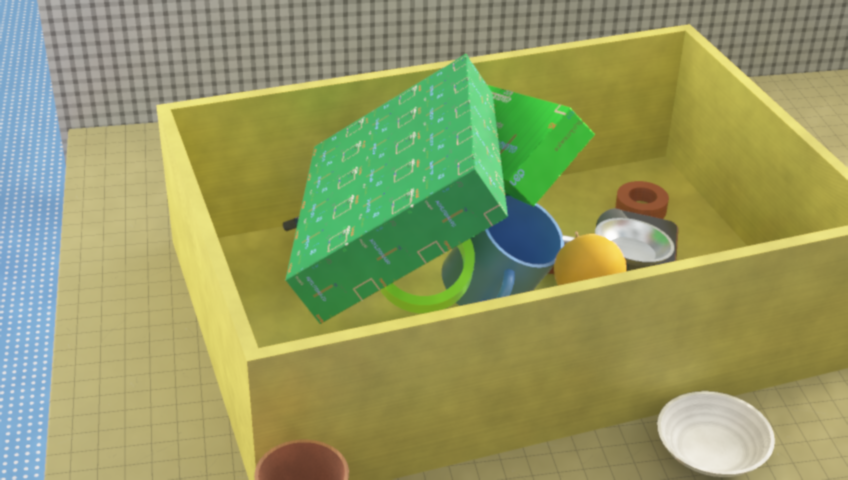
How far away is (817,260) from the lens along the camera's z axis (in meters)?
1.138

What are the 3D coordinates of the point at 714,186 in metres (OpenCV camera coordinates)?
(0.325, -0.060, 1.440)

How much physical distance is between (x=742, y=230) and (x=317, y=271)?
1.803ft

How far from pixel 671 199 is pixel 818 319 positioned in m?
0.314

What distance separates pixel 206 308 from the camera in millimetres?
1187

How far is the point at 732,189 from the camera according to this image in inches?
55.28

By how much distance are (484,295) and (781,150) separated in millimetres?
346

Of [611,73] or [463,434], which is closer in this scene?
[463,434]

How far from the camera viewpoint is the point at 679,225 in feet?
4.673

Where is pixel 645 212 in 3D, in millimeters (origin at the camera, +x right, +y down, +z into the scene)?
(244, -30, 1415)

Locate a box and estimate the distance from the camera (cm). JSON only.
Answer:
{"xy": [398, 190], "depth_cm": 108.3}

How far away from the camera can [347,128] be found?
4.310ft

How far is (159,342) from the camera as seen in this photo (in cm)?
125.5

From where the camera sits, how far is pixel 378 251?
41.60 inches

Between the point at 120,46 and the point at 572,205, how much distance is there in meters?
0.561

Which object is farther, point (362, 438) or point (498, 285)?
point (498, 285)

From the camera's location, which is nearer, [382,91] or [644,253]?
[644,253]

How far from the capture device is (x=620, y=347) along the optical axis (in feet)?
3.665
